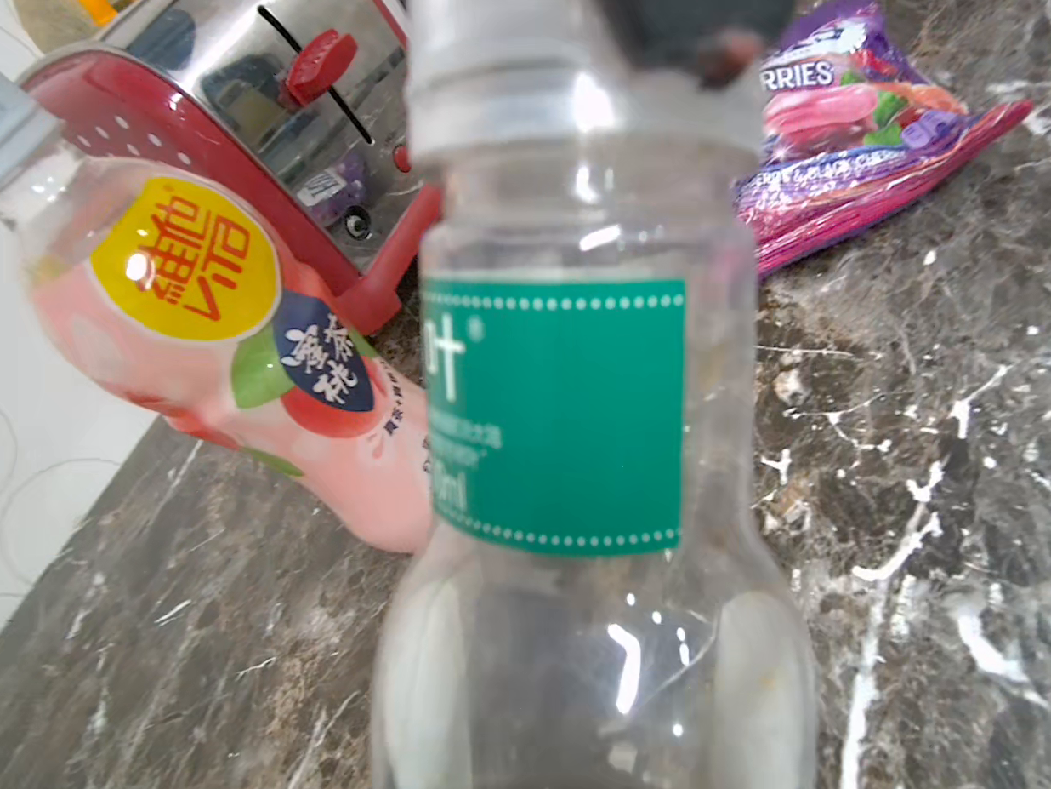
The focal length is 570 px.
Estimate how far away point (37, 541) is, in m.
0.46
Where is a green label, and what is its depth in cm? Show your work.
Pixel: (560, 407)
Edge pixels: (554, 555), (556, 278)
Size in the image = sqrt((556 - 554)**2 + (555 - 278)**2) = 277 px
True size ~ 2.7 cm
Depth = focal length * true size / size in the image = 570 * 2.7 / 277 = 5.6 cm
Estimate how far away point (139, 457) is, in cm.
46.2
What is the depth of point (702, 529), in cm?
6.6
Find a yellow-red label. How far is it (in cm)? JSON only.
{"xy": [197, 326], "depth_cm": 16.2}
